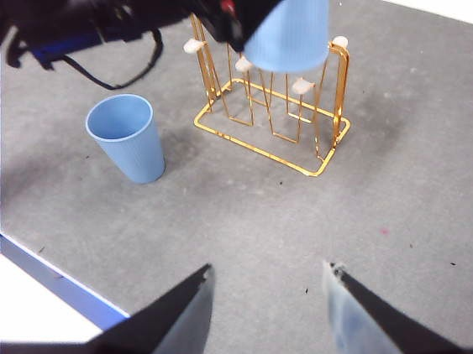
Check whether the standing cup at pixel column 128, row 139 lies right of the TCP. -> No
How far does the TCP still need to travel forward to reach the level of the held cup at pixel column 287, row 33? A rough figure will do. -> Ignoring sideways offset, the held cup at pixel column 287, row 33 is ahead of the fingertips along the gripper's pointing direction by 22 cm.
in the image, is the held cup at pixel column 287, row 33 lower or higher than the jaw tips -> The held cup at pixel column 287, row 33 is higher in the image.
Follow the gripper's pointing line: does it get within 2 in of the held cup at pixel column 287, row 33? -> No
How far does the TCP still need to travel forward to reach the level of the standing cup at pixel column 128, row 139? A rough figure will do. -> Looking down the gripper's axis, the fingertips are behind the standing cup at pixel column 128, row 139 by 35 cm.
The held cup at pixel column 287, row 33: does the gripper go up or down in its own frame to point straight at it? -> For pointing at the held cup at pixel column 287, row 33, the required vertical shift in gripper coordinates is up.
